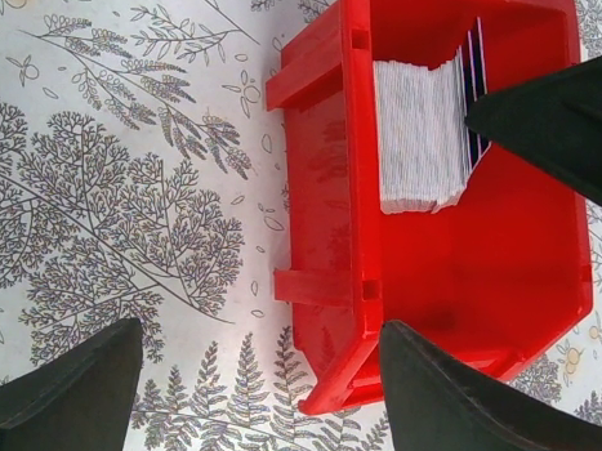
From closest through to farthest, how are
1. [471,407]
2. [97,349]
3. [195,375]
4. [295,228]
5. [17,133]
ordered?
[471,407]
[97,349]
[17,133]
[195,375]
[295,228]

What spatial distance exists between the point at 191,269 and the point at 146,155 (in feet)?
0.178

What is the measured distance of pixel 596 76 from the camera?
19.5cm

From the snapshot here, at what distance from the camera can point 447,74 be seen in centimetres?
22.9

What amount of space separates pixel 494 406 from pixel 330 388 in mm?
141

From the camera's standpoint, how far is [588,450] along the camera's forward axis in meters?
0.067

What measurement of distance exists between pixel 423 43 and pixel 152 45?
12.0 centimetres

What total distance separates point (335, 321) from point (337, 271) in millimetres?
22

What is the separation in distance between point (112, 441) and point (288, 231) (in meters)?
0.162

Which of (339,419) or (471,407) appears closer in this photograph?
(471,407)

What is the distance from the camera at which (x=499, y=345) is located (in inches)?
10.50

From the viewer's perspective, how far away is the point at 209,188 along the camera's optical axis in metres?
0.254

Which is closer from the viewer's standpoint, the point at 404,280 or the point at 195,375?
the point at 195,375

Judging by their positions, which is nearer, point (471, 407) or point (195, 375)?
point (471, 407)

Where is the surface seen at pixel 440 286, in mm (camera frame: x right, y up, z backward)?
(75, -34, -306)

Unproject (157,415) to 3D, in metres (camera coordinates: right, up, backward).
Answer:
(-0.063, -0.083, -0.235)

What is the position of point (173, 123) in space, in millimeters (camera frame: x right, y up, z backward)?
(-58, 46, -249)

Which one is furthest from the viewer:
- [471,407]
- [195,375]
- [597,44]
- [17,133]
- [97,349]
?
[597,44]

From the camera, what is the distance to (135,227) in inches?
9.34

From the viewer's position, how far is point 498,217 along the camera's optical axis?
0.284 m

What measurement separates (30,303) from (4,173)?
0.053 m

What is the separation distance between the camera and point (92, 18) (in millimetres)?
236

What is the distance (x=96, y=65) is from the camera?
0.235 m
